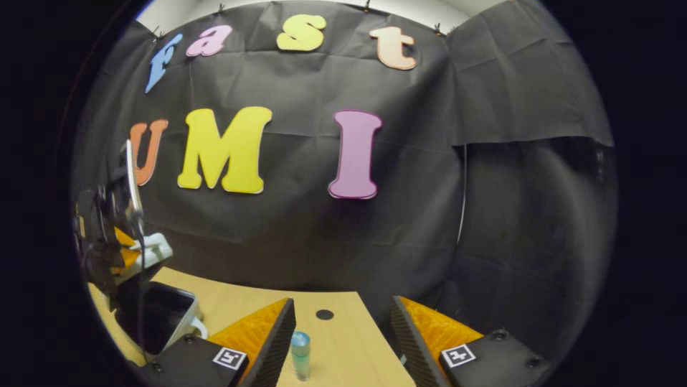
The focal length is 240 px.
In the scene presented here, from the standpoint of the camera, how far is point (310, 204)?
2.475 feet

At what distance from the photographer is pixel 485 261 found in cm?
72.6

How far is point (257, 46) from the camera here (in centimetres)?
69.9

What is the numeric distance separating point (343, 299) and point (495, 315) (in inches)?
22.78

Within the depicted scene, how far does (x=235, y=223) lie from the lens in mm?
721

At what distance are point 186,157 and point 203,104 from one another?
0.738 feet

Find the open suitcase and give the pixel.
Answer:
(160,309)

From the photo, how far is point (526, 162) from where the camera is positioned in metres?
0.616

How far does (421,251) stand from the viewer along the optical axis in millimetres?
856

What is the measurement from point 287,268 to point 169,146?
0.659 meters

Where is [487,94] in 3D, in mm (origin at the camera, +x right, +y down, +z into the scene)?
(562, -461, 731)

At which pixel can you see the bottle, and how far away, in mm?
(300, 354), 302 mm

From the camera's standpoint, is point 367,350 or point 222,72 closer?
point 367,350

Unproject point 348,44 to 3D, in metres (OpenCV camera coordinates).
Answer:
(0.022, -0.673, 0.758)

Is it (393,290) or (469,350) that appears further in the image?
(393,290)

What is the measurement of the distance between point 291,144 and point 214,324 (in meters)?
0.666

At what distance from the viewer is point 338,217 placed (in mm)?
780

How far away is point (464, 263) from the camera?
81.5 cm

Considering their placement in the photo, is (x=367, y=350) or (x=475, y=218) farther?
(x=475, y=218)
